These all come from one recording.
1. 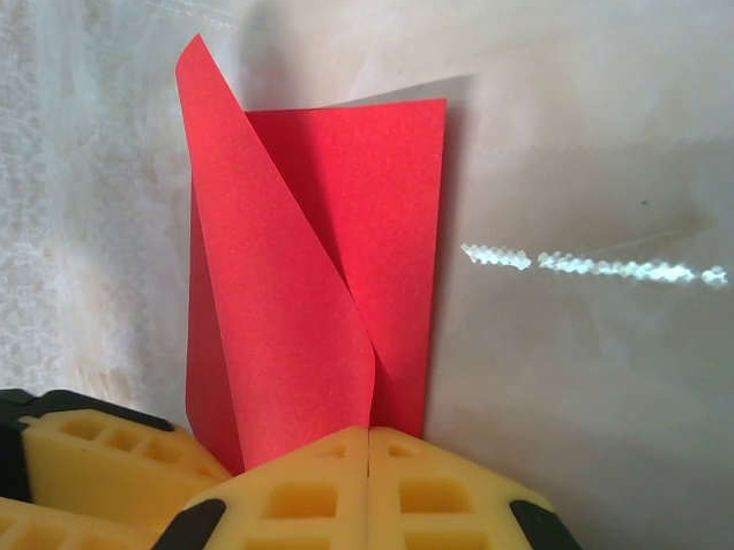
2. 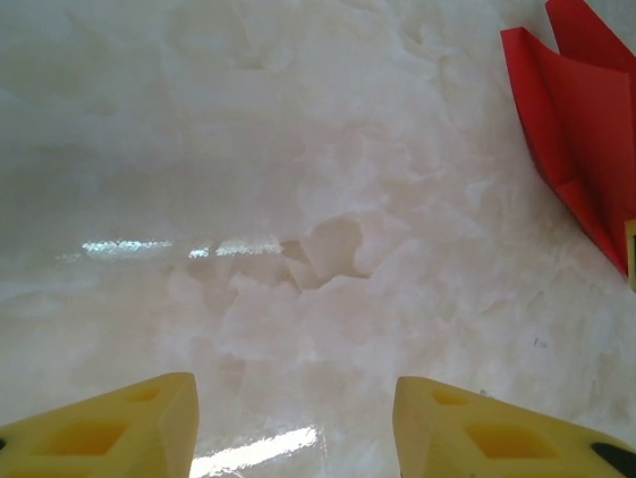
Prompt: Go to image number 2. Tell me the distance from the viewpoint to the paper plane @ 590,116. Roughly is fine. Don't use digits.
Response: twenty-four centimetres

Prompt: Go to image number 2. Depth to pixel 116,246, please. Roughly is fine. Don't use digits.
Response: fourteen centimetres

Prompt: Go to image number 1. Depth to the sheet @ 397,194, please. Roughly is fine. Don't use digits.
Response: eight centimetres

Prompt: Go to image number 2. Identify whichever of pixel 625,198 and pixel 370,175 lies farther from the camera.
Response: pixel 625,198

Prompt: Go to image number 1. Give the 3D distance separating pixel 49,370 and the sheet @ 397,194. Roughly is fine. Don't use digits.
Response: thirty centimetres

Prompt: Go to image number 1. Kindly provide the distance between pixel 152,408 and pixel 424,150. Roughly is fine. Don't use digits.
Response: fifteen centimetres

